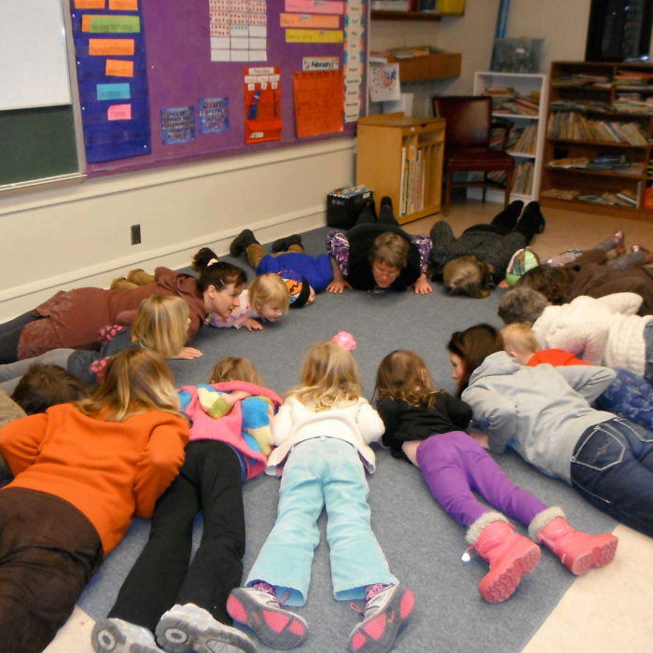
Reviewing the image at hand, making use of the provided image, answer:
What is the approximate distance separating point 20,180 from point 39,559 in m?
2.20

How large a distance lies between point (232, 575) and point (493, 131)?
492 centimetres

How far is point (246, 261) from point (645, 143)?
3.12 meters

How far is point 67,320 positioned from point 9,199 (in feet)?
2.59

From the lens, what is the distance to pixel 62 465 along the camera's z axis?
5.84ft

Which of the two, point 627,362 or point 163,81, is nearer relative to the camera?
point 627,362

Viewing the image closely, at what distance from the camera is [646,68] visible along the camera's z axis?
5.05 meters

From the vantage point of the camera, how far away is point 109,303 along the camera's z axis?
9.70 feet

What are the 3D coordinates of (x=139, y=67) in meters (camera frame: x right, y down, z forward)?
(-0.97, -1.34, 3.62)

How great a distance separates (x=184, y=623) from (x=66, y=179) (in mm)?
2569

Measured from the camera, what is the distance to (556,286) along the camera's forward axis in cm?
321

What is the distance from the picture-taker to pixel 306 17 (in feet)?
14.9

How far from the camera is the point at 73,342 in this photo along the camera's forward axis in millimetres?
2846

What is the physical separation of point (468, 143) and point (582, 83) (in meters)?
0.93

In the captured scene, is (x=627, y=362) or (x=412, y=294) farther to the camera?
(x=412, y=294)

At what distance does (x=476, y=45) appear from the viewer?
19.4ft

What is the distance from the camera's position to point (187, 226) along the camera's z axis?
13.7 feet

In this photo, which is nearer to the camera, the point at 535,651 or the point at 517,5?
the point at 535,651

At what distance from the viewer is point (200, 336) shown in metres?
3.24

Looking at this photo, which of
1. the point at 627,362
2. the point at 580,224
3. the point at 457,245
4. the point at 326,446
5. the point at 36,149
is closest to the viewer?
the point at 326,446

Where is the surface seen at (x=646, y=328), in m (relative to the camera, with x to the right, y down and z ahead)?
(1.20, 0.01, 2.63)

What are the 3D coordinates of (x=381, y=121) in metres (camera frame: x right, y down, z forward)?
(0.39, -1.48, 5.06)

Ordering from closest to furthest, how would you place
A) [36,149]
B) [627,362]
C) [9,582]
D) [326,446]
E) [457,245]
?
1. [9,582]
2. [326,446]
3. [627,362]
4. [36,149]
5. [457,245]
